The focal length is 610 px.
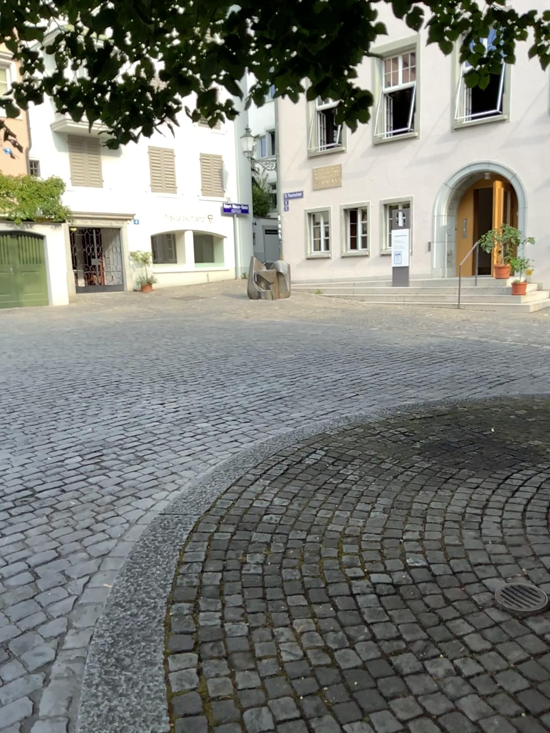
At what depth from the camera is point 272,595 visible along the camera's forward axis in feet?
8.26

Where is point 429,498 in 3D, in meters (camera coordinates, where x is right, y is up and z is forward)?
(0.88, -0.77, 3.47)

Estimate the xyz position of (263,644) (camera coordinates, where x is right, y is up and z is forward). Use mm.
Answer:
(-46, -1017, 2203)

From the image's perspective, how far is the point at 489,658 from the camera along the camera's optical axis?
2.11 m

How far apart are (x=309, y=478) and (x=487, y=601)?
1.54m

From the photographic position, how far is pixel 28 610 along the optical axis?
262cm

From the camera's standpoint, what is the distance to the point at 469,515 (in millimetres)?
3209

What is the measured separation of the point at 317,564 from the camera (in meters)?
2.77

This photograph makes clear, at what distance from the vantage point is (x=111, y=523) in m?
3.41

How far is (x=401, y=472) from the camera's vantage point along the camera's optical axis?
3.89 metres

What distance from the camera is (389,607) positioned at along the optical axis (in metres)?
2.43

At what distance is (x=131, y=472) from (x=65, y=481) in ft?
1.43

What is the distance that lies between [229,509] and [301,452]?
107cm

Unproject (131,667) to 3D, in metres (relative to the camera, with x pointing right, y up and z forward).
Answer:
(-0.49, -1.03, 2.07)

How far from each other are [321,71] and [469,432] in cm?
281

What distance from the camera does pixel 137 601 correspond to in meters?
2.45

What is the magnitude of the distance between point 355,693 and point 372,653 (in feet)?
0.71
